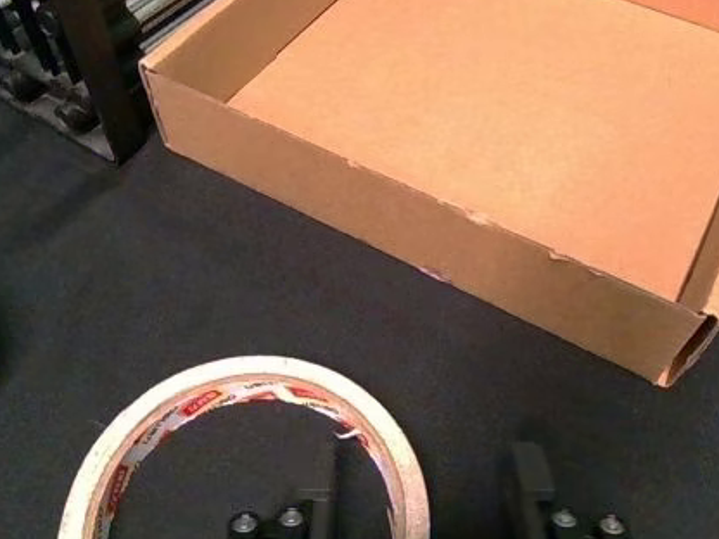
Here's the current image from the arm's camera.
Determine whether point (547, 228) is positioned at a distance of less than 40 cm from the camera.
Yes
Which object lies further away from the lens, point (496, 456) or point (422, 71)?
Looks like point (422, 71).
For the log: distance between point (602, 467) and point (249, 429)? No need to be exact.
roughly 10 cm
